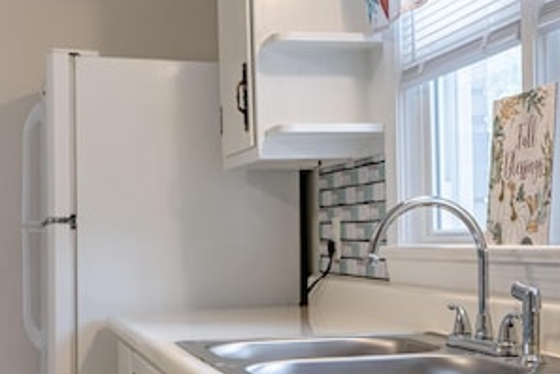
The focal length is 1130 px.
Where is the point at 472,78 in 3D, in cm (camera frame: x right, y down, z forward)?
(42, -24, 247)

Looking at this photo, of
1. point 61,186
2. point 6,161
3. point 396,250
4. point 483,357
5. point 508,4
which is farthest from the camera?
point 6,161

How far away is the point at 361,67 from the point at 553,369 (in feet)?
4.68

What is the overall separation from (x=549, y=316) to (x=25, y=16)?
2.63 meters

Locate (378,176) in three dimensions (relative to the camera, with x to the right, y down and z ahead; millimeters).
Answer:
(252, -27, 2899)

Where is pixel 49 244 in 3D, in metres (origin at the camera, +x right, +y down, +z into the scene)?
(-0.63, 0.16, 3.18)

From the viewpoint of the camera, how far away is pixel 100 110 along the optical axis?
3.21 meters

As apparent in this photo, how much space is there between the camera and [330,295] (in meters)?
3.10

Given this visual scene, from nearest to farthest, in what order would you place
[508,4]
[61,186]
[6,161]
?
1. [508,4]
2. [61,186]
3. [6,161]

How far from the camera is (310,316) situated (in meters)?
2.92

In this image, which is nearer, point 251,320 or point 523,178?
point 523,178

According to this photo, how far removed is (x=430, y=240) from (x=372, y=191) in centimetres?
33

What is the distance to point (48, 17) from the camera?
3960 mm

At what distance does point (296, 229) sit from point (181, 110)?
495mm

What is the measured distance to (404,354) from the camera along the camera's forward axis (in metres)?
1.99

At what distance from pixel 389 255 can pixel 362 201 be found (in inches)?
14.3

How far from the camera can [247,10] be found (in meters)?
2.85

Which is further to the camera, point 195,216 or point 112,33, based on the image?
point 112,33

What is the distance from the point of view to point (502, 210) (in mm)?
2104

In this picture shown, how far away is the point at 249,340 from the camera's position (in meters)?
2.25

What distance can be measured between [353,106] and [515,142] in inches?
33.2

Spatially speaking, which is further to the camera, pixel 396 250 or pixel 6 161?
pixel 6 161

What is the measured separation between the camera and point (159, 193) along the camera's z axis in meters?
3.27
